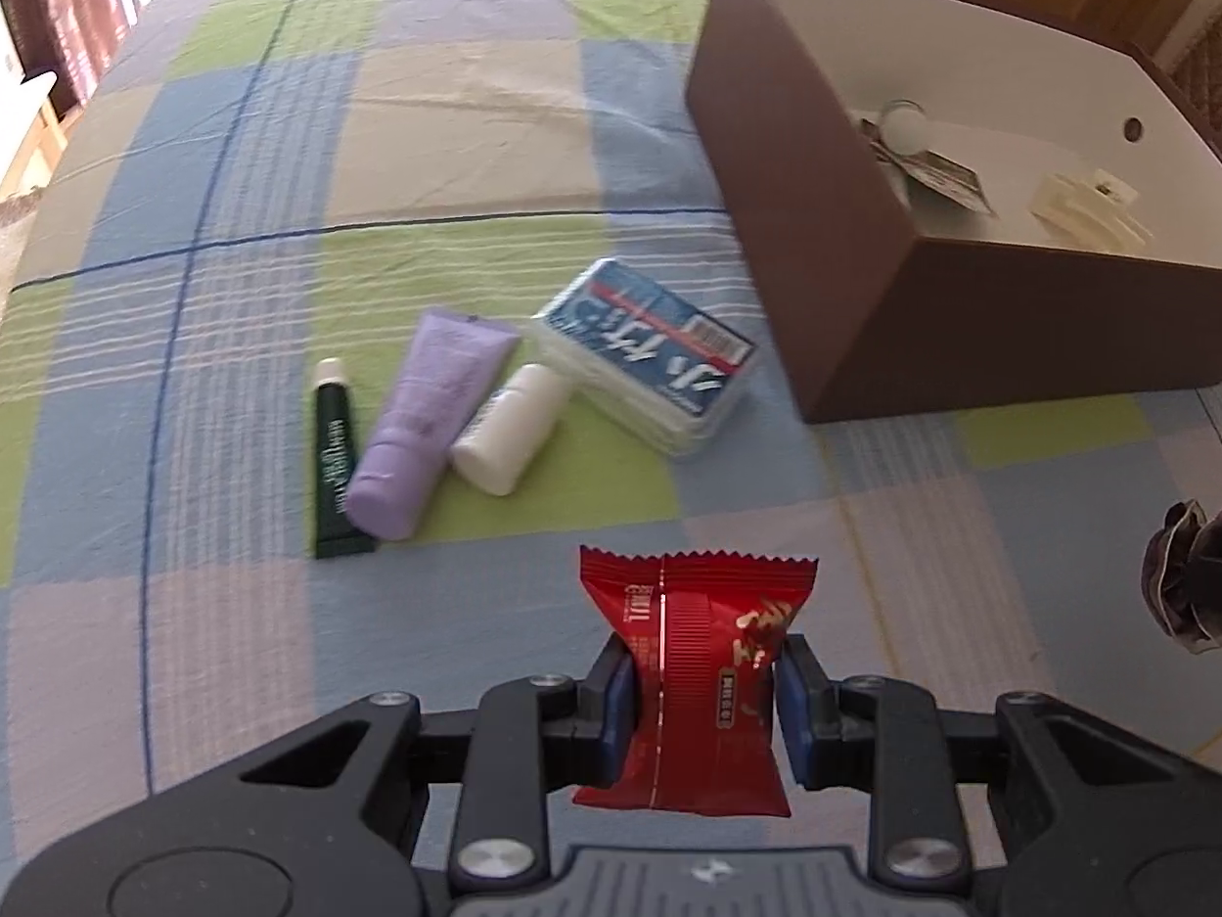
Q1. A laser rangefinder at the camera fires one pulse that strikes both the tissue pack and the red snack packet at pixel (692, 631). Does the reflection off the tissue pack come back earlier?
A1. no

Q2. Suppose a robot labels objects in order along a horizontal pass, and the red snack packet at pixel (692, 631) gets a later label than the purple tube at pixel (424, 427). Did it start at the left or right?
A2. left

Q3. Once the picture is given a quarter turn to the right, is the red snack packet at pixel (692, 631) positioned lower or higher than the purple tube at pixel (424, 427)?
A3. lower

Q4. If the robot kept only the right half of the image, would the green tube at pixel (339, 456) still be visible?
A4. no

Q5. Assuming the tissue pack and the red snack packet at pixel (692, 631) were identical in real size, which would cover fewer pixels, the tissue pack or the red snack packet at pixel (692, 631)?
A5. the tissue pack

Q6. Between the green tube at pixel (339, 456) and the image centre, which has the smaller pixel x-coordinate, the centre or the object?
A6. the object

